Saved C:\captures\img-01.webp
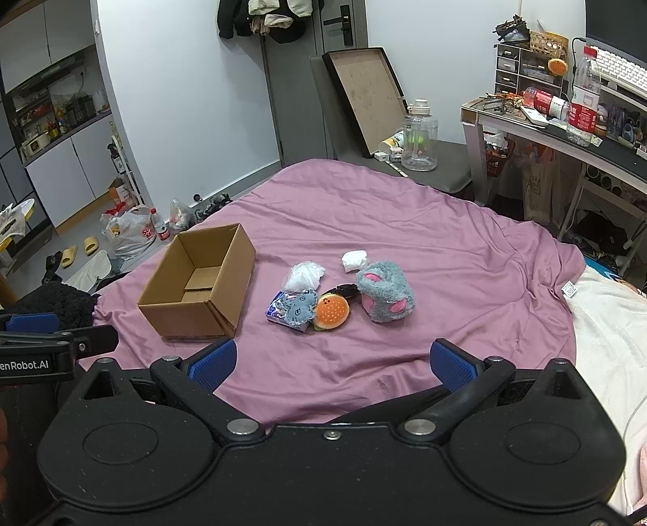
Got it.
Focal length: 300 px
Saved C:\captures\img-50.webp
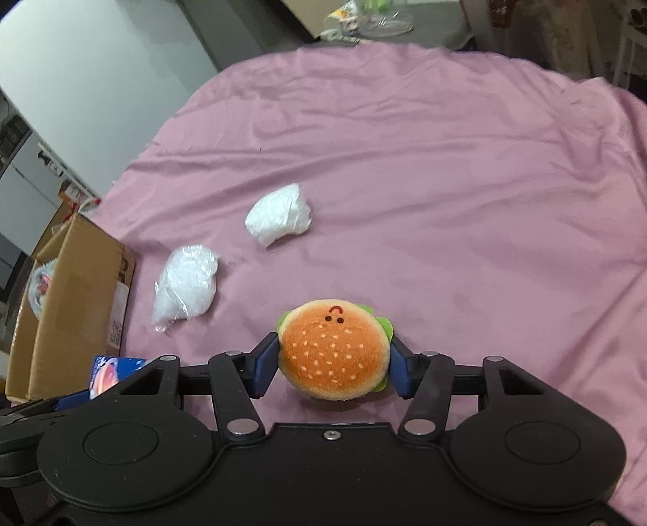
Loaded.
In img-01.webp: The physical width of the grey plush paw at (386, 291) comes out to 75 millimeters.
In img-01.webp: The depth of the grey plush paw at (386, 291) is 402 millimeters.
